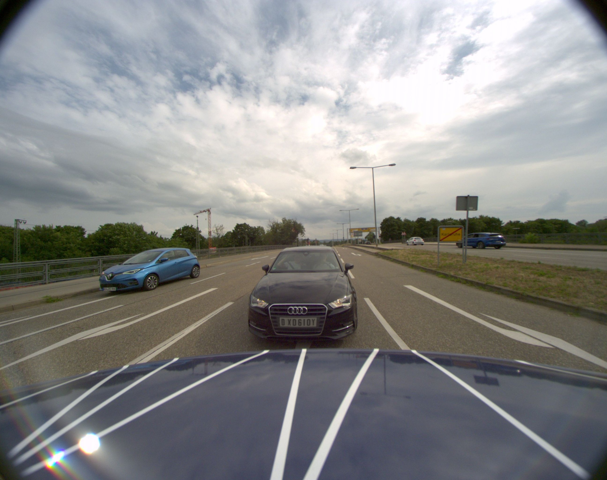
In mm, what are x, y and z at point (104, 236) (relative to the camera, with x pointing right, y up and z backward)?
(-60916, 1885, -64816)

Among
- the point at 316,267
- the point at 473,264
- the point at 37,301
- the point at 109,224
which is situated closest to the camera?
the point at 316,267

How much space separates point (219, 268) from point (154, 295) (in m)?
7.46

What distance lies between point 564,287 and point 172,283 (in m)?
12.7

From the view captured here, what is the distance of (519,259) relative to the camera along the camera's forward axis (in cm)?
1136

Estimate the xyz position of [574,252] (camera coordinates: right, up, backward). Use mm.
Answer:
(19935, -710, -15774)

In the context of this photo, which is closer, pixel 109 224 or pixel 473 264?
pixel 473 264

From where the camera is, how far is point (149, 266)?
8032 mm

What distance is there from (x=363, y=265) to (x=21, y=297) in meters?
14.8

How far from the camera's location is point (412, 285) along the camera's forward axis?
24.5 ft

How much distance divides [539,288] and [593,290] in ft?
2.80

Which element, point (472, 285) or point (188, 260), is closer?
point (472, 285)

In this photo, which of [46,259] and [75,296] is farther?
[46,259]

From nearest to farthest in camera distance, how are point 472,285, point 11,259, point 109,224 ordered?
point 472,285, point 11,259, point 109,224

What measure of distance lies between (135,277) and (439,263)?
43.3 ft

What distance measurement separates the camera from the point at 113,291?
7.23 meters

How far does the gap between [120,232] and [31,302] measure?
75.7 metres

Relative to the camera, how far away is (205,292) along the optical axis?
7.58m

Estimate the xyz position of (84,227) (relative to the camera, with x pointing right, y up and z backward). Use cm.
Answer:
(-8251, 544, -7992)

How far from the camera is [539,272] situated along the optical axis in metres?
6.83

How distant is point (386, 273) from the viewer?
32.9 feet

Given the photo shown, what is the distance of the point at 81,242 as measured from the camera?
6475 centimetres

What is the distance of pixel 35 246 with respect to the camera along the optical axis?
186 ft
